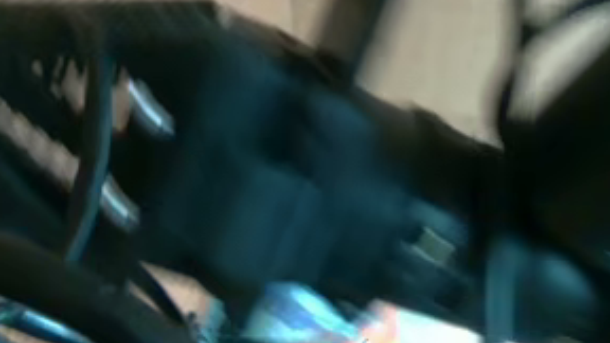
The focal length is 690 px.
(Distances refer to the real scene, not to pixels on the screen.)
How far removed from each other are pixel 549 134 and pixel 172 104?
0.305 feet

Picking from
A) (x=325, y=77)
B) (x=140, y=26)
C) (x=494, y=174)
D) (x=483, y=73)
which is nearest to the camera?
(x=140, y=26)

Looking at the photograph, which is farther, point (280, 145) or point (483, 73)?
point (483, 73)

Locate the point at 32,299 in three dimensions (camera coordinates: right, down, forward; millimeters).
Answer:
(-32, 15, 82)

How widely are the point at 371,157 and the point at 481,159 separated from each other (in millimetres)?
39

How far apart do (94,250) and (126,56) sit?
0.140 ft

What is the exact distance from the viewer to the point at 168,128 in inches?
5.67

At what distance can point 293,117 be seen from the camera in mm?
150

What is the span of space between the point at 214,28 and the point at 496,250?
3.77 inches

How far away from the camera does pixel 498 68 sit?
82.8 centimetres

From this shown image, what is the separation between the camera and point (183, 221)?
14.9 centimetres

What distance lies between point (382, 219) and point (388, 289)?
2.2 centimetres

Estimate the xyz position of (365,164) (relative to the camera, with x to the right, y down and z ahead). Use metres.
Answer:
(0.015, -0.002, 0.168)

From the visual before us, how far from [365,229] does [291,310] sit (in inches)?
1.06

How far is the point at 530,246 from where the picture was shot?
186 mm

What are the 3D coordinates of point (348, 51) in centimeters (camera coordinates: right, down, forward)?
(1.1, -3.0, 16.9)

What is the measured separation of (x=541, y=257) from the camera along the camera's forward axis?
187mm

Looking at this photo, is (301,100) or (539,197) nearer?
(301,100)

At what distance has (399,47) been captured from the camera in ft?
2.79

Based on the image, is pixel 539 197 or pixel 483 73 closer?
pixel 539 197

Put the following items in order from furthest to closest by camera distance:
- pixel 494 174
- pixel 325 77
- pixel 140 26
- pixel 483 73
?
1. pixel 483 73
2. pixel 494 174
3. pixel 325 77
4. pixel 140 26

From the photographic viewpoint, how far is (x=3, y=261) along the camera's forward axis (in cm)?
8.3

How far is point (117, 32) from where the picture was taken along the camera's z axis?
5.55 inches
